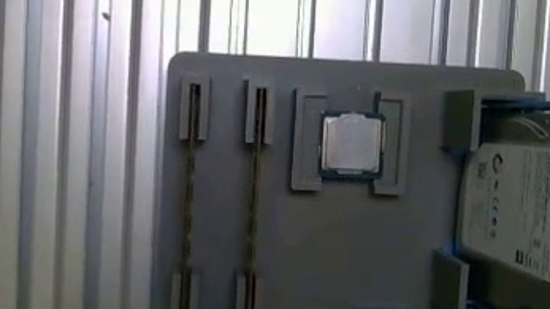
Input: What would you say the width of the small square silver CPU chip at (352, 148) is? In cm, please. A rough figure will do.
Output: Around 3 cm, I'd say.
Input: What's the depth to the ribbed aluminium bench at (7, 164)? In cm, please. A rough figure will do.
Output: 37 cm.
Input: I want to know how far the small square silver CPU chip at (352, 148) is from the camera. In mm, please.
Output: Estimated at 348 mm.
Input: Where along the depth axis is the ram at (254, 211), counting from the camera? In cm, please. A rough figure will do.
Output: That's 36 cm.
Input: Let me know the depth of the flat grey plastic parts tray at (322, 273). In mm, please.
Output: Estimated at 364 mm.
